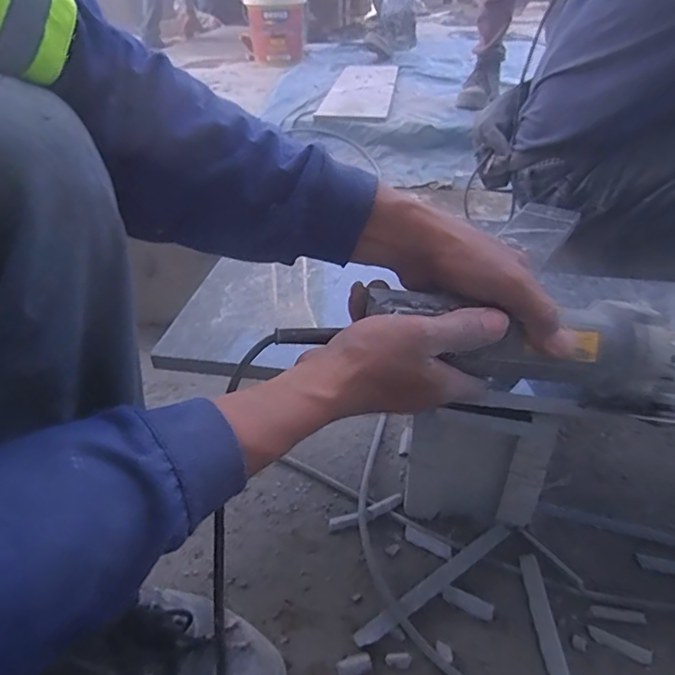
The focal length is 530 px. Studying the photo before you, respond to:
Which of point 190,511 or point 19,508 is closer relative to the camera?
point 19,508

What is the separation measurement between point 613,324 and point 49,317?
371 millimetres

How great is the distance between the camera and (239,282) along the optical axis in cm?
59.1

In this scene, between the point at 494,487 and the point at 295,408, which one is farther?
the point at 494,487

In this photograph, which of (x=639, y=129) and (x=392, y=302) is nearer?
(x=392, y=302)

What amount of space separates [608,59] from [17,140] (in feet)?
2.779

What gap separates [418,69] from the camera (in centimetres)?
245.2

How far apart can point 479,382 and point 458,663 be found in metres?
0.296

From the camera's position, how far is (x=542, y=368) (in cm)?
38.6

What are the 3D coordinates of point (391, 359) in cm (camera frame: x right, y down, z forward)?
(3.4, 1.4, 33.1)

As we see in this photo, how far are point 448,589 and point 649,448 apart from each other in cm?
37.6

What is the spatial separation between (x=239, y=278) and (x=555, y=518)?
18.41 inches

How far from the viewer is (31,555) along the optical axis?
229 mm

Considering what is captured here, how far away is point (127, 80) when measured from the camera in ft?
1.028

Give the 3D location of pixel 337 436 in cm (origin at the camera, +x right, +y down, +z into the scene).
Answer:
(-0.1, 14.1, 74.9)

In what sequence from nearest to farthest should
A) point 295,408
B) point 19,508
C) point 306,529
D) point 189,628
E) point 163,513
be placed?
1. point 19,508
2. point 163,513
3. point 295,408
4. point 189,628
5. point 306,529

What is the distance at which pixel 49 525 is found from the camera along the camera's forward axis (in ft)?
0.782

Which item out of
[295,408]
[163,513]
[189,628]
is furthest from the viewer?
[189,628]

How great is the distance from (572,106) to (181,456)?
2.705 feet

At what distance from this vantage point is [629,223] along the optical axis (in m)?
0.795

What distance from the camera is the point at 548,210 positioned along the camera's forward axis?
80.0 cm

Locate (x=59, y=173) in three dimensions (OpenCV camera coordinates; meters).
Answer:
(-0.144, -0.085, 0.272)

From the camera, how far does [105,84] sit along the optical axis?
0.303 metres
